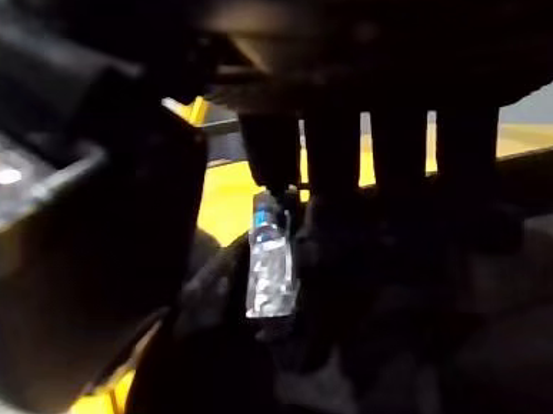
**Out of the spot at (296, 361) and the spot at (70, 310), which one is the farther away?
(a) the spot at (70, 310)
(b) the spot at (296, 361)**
b

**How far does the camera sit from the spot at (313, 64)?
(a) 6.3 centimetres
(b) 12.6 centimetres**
a

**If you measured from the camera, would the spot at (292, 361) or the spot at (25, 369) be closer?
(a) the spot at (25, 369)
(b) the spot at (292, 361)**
a

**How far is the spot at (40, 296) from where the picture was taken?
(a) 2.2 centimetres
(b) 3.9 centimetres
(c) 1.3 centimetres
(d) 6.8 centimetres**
d

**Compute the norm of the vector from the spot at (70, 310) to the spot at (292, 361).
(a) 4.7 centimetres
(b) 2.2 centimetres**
a

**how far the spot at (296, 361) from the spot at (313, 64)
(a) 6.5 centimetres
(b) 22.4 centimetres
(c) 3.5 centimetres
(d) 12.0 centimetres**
a

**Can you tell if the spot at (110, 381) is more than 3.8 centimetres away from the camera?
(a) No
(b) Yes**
b

